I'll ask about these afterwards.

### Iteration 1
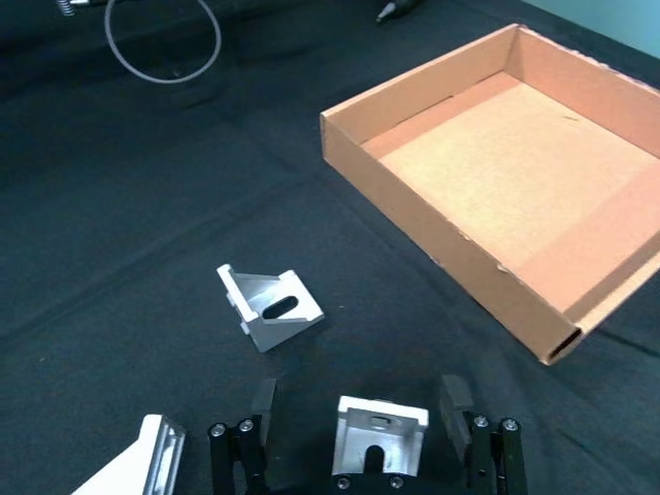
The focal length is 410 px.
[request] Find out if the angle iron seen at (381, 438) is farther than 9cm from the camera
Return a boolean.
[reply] True
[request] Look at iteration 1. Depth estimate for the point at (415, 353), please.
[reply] 21.6cm.
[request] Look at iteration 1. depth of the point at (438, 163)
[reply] 29.8cm.

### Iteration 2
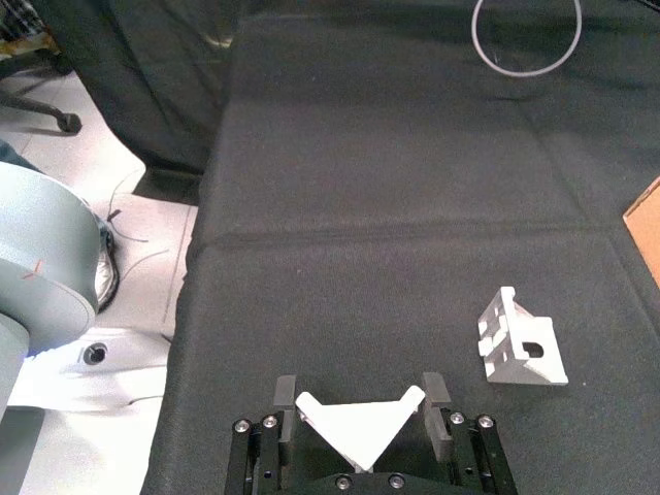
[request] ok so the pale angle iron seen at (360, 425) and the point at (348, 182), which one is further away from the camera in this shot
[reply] The point at (348, 182).
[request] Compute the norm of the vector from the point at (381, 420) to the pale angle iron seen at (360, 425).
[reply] 0.8cm.
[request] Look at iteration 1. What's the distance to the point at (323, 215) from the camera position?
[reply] 27.2cm.

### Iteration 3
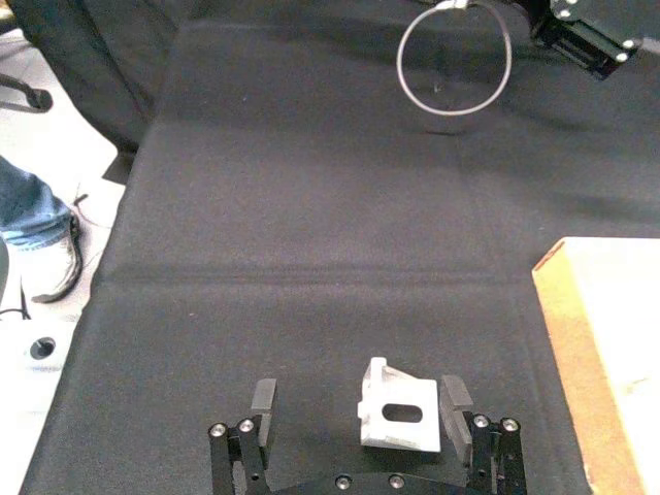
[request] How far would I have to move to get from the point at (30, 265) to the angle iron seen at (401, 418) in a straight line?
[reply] 104.5cm.
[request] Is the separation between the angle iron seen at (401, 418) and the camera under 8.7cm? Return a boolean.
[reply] False
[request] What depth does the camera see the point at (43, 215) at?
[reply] 92.8cm.

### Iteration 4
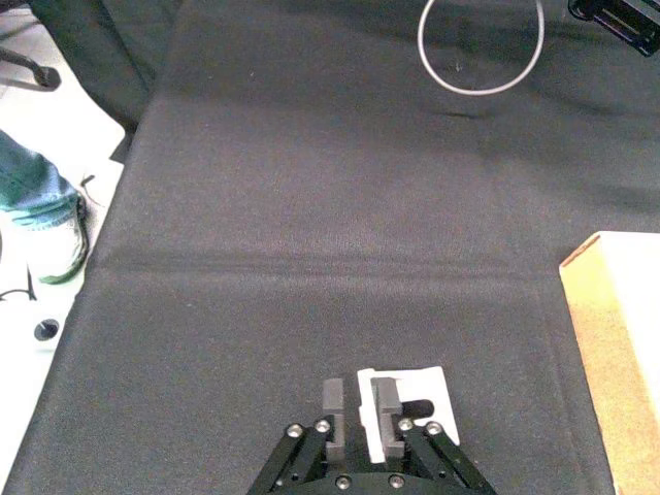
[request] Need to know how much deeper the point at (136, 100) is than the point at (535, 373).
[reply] 84.4cm.
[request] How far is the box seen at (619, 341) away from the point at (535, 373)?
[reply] 4.2cm.
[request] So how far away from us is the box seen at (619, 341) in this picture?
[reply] 19.2cm.
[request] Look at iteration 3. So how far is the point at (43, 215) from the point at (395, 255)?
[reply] 96.9cm.
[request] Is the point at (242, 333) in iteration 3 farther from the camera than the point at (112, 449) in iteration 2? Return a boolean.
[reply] False
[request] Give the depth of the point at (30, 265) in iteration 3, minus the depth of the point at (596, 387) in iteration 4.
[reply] 74.1cm.
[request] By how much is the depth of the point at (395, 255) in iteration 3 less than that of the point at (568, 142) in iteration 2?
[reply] 4.0cm.
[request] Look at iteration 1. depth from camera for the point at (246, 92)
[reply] 35.6cm.
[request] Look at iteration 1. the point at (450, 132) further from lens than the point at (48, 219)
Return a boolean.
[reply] True
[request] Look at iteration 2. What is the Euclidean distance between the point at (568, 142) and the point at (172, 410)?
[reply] 32.1cm.
